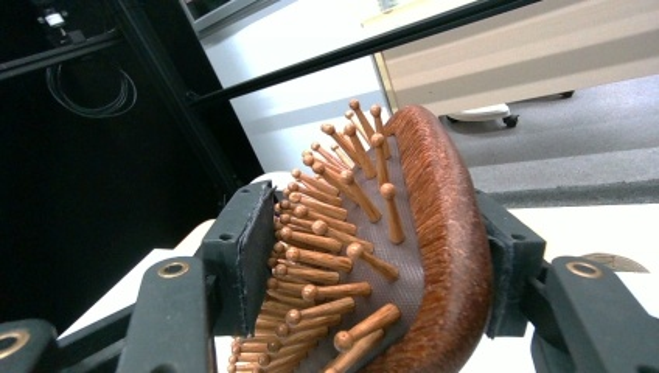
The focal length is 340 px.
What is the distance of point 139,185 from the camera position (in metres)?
1.306

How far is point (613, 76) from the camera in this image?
3.348 feet

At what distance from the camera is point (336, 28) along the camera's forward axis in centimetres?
121.3

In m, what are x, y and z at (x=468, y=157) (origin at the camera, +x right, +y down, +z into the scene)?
(0.653, -0.133, 1.573)

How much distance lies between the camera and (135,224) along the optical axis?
1.307 metres

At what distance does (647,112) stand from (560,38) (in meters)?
0.700

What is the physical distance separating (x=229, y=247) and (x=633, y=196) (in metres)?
1.385

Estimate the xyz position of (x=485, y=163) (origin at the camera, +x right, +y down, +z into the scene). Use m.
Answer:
(0.687, -0.097, 1.474)

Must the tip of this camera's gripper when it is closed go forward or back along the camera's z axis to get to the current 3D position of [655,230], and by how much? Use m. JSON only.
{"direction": "forward", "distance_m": 0.150}

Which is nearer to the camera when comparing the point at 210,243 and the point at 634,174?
the point at 210,243

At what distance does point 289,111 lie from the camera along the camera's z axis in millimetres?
1501

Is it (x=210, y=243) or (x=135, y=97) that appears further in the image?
(x=135, y=97)

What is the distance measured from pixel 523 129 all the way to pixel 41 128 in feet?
6.278

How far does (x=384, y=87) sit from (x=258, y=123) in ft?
2.090

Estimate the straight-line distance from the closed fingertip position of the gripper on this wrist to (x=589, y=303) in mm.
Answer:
66

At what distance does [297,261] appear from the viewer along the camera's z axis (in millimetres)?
99

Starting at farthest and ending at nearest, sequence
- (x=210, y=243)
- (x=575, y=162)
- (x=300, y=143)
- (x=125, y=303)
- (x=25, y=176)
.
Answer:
(x=300, y=143) > (x=575, y=162) > (x=25, y=176) > (x=125, y=303) > (x=210, y=243)

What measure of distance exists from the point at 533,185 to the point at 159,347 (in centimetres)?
143.6

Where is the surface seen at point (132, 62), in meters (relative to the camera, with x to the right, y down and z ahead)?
(-0.740, -0.467, 1.268)

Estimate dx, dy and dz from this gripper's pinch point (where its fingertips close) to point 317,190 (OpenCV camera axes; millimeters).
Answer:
(-13, -5, 18)

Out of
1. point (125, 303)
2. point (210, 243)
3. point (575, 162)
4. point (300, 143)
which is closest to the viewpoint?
point (210, 243)

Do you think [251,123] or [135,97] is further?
[251,123]

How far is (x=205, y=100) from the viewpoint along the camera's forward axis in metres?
1.293

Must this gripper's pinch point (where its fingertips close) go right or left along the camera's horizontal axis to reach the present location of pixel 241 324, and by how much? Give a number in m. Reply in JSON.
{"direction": "left", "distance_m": 0.030}

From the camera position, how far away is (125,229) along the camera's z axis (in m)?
1.274

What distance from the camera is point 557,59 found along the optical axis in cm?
104.7

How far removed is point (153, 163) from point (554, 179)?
153.5 centimetres
